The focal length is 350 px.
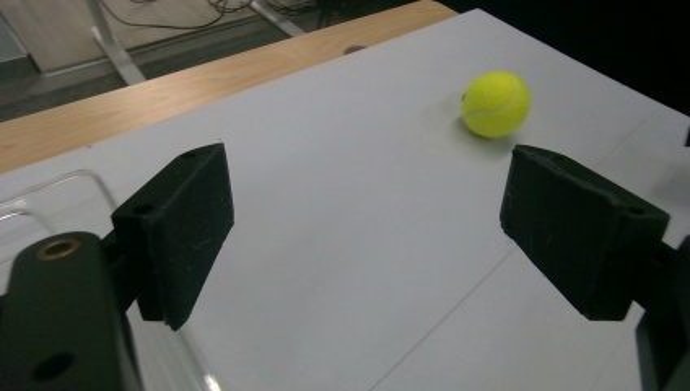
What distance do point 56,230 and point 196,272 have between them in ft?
0.803

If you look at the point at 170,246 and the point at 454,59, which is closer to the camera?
the point at 170,246

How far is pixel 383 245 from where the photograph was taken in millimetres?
279

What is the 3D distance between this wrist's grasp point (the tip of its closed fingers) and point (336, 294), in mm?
159

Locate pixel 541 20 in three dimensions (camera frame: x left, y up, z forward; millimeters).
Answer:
(-537, 480, 960)

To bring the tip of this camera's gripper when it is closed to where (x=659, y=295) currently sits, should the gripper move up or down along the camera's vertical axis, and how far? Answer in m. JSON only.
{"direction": "down", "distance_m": 0.023}

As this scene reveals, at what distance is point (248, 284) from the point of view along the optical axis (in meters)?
0.245

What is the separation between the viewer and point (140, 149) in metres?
0.314

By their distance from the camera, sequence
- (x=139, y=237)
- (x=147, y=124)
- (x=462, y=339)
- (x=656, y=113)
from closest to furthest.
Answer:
(x=139, y=237)
(x=462, y=339)
(x=147, y=124)
(x=656, y=113)

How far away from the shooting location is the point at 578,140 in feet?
1.307

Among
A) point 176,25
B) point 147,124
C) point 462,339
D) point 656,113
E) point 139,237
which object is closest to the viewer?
point 139,237

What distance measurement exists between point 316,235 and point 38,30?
6.829 ft

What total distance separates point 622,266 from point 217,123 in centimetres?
34.1

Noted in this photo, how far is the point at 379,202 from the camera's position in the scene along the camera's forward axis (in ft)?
1.002

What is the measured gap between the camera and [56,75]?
4.671ft

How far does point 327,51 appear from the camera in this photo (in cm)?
49.7

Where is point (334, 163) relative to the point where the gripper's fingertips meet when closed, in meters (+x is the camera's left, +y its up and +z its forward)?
(0.014, 0.025, 0.220)

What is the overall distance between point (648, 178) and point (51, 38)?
7.106 ft

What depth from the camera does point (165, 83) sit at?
410 millimetres

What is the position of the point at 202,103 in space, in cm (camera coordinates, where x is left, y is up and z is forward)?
(16.0, 10.4, 39.6)

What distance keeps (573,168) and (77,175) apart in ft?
1.124

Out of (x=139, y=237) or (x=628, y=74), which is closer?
(x=139, y=237)

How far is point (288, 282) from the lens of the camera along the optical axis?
0.249 meters

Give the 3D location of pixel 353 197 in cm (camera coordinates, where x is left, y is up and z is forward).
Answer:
(-0.8, -0.2, 30.5)

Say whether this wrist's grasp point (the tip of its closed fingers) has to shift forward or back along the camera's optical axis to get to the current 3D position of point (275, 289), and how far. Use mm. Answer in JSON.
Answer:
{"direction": "forward", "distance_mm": 137}

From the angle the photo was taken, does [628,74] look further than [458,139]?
Yes

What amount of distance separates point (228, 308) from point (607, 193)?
0.220 m
